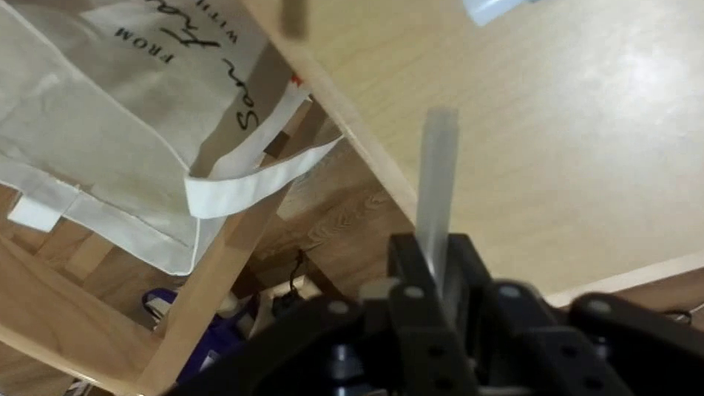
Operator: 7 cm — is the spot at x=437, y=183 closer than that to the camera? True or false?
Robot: false
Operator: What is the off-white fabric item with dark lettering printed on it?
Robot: A tote bag
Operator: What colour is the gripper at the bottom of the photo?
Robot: Black
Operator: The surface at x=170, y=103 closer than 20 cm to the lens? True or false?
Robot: false
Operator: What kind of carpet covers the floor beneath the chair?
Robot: No carpet; it's a wood-look floor
